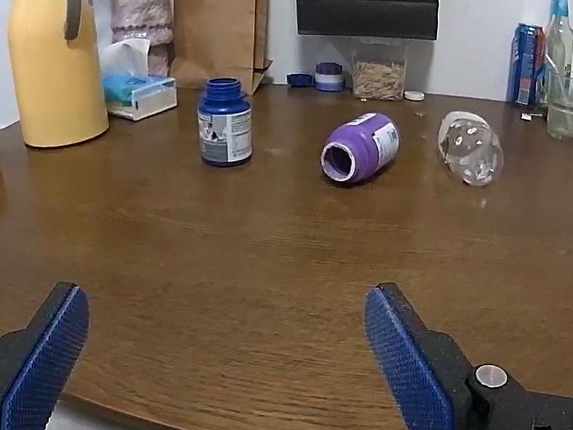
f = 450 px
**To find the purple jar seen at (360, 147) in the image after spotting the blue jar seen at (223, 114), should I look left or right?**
Right.

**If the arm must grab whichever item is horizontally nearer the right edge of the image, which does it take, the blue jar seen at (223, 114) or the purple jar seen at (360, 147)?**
The purple jar.

